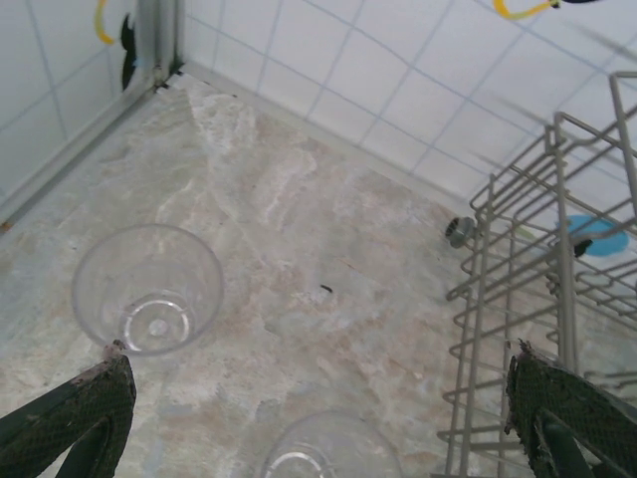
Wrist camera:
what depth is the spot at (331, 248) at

389 millimeters.

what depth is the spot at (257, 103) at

457 millimeters.

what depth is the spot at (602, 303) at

458 millimeters.

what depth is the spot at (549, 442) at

81 millimeters.

